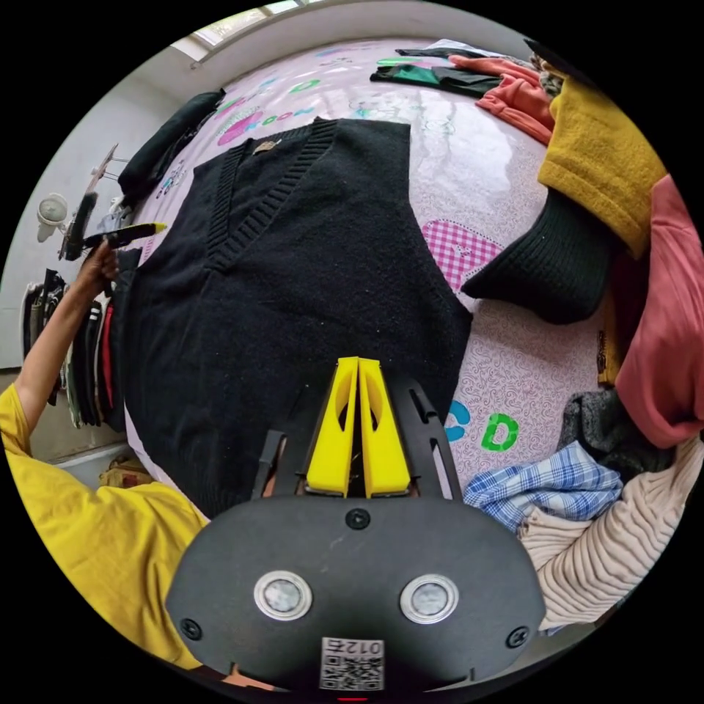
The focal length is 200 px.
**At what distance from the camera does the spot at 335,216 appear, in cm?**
Roughly 16.0 centimeters

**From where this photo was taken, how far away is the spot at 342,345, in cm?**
Roughly 16.1 centimeters

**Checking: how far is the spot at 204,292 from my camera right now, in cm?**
Roughly 19.6 centimeters

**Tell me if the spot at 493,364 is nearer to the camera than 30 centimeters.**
Yes

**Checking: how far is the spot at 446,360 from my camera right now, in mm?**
Roughly 143 millimeters

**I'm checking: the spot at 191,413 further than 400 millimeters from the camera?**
No

